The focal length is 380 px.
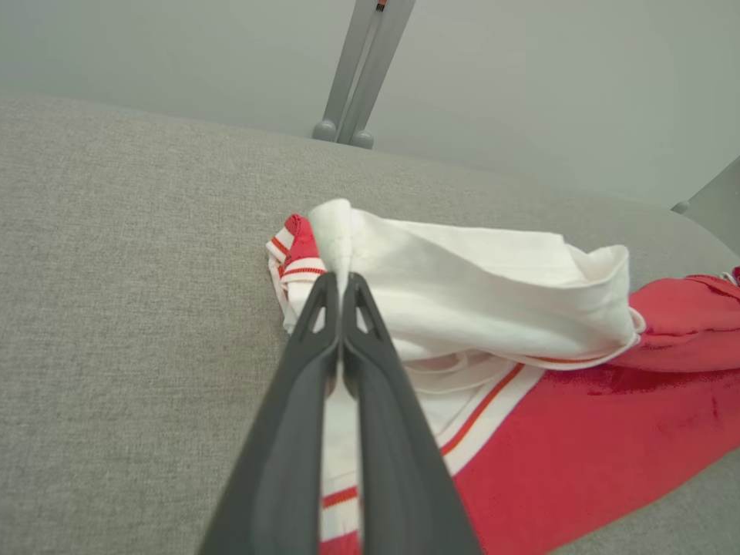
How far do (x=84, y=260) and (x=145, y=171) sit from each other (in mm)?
84

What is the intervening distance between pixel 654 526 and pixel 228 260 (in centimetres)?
26.9

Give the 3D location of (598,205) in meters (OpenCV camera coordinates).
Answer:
(0.273, -0.087, 0.477)

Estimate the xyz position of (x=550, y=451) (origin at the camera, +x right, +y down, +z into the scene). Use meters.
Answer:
(0.095, 0.092, 0.210)

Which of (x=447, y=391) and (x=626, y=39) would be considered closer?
(x=447, y=391)

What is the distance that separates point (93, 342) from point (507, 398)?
21.0 centimetres

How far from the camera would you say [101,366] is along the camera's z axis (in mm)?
148

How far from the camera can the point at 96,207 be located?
7.74 inches

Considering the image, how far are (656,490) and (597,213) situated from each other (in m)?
0.317

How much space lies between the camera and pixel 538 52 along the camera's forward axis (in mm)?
620

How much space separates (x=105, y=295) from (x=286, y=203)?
0.128 m

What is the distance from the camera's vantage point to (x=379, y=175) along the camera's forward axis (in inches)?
13.17

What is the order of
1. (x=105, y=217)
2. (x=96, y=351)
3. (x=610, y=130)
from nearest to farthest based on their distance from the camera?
(x=96, y=351) → (x=105, y=217) → (x=610, y=130)

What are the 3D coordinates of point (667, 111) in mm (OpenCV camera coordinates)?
(592, -332, 783)

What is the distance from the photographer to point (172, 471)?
0.449 ft

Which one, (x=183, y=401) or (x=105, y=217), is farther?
(x=105, y=217)

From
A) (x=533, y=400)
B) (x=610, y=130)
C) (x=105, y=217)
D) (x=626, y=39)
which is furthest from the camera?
(x=610, y=130)

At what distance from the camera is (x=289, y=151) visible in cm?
31.3

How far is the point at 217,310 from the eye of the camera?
0.603ft

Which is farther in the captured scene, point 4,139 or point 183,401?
point 4,139

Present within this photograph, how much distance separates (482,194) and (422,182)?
0.065 meters

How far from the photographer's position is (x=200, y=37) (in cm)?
48.3

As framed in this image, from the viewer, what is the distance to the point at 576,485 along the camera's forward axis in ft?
0.670
